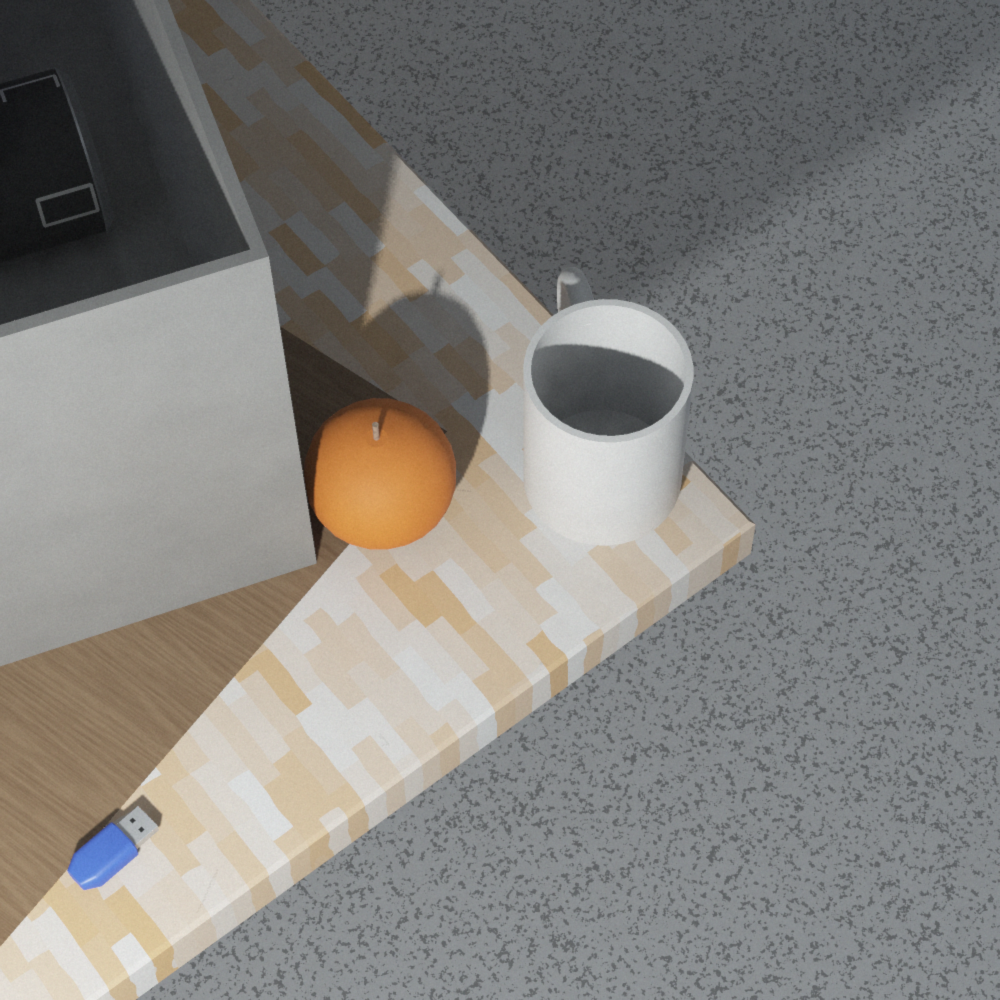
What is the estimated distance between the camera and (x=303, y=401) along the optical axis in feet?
3.45

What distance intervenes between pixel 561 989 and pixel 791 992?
0.17 meters

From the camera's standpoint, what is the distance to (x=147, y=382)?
857 millimetres

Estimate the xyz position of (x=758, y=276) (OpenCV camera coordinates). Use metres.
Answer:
(0.228, -0.197, 2.141)

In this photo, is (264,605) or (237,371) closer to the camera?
(237,371)

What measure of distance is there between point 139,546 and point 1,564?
55mm

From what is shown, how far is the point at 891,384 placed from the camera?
2085mm

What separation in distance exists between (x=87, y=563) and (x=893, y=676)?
43.94 inches

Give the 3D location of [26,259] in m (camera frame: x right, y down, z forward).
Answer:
(-0.212, -0.108, 1.085)

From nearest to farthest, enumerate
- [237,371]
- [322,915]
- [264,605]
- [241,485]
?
[237,371]
[241,485]
[264,605]
[322,915]

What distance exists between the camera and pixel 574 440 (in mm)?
946

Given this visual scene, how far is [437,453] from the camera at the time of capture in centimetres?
98.1

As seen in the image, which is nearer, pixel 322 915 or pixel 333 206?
pixel 333 206

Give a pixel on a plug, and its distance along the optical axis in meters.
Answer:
(111, 850), 0.938 meters

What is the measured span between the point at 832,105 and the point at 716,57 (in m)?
0.12

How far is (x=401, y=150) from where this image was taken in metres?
2.21

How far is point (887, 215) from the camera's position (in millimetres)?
2173

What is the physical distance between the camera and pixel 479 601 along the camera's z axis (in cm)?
100.2
